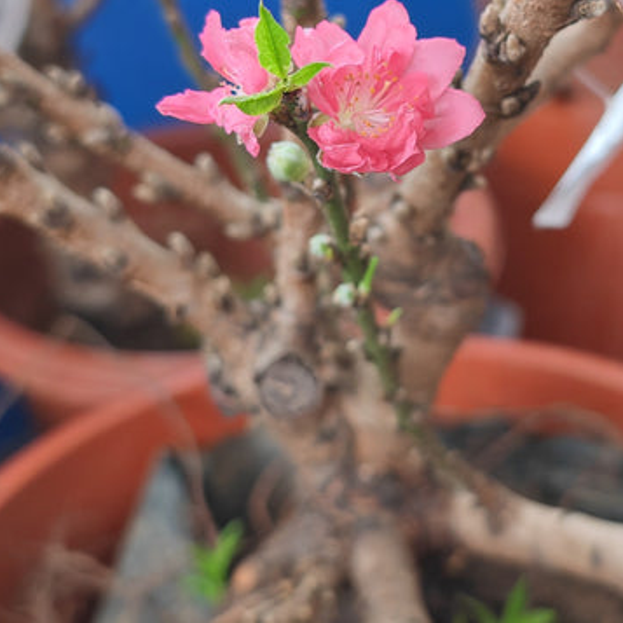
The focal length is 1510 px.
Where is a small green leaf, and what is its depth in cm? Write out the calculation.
Position in the image: (215, 564)
Edge pixels: (199, 595), (236, 520)
Apparent size = √((236 - 199)² + (595 - 520)²) = 84 px
Real size ≈ 2.8 cm
Distance = focal length · real size / apparent size = 1510 · 2.8 / 84 = 50.3 cm
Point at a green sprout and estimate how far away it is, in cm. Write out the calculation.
Position in the image: (508, 609)
Edge pixels: (458, 611), (555, 611)
Apparent size = 555 - 458 = 97 px
Real size ≈ 3.1 cm
Distance = focal length · real size / apparent size = 1510 · 3.1 / 97 = 48.3 cm
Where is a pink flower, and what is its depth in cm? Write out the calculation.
Position in the image: (384, 93)
Edge pixels: (292, 46), (465, 136)
Apparent size = √((465 - 292)² + (136 - 46)²) = 195 px
Real size ≈ 4.0 cm
Distance = focal length · real size / apparent size = 1510 · 4.0 / 195 = 31.0 cm
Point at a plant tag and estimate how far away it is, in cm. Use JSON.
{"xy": [595, 152], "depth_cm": 40.6}
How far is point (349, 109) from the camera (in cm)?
31.2
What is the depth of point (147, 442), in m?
0.556
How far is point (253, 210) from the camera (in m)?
0.466
